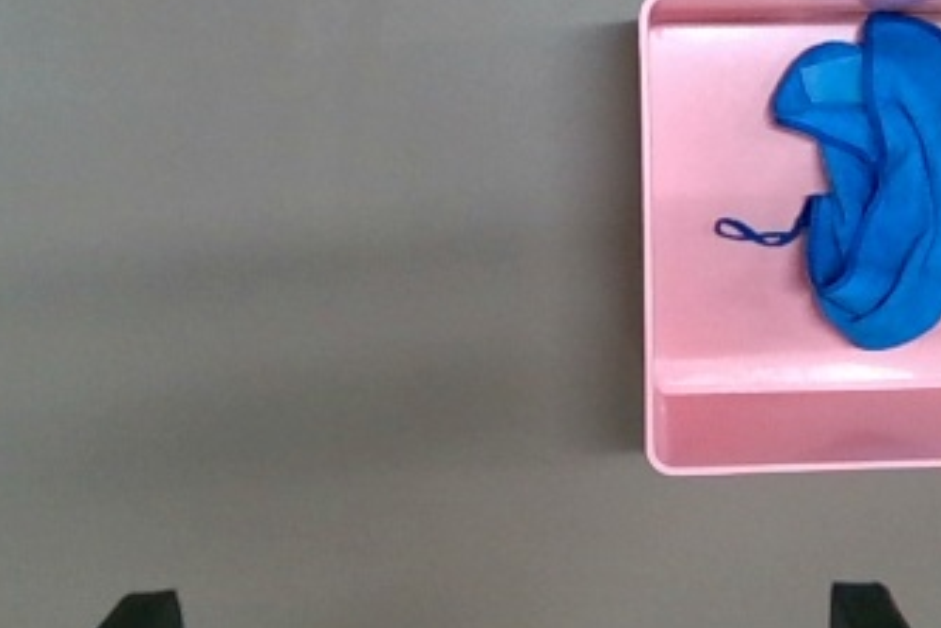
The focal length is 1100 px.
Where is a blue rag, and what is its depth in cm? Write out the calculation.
Position in the image: (897, 103)
Opposite edges: (817, 299), (937, 30)
Size in pixels = √((937 - 817)² + (299 - 30)²) = 295 px
True size ≈ 16.5 cm
Distance = focal length × true size / size in pixels = 1100 × 16.5 / 295 = 61.5 cm
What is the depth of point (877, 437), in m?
0.601
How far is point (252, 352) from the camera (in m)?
0.645
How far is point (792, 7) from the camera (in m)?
0.588
